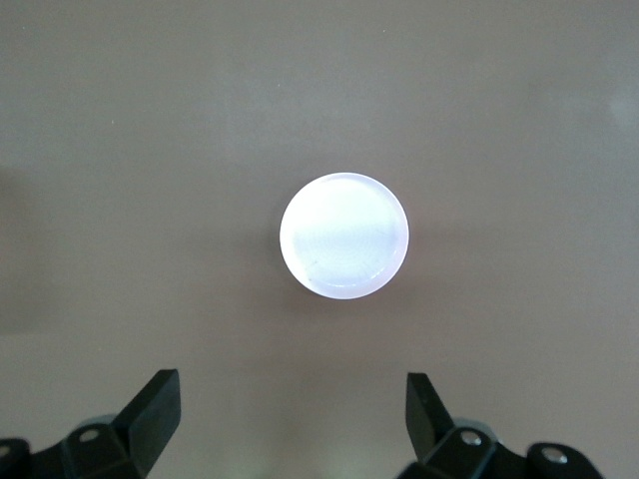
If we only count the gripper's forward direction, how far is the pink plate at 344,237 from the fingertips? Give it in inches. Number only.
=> 16.0
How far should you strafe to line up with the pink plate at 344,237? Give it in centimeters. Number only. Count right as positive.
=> +4.8
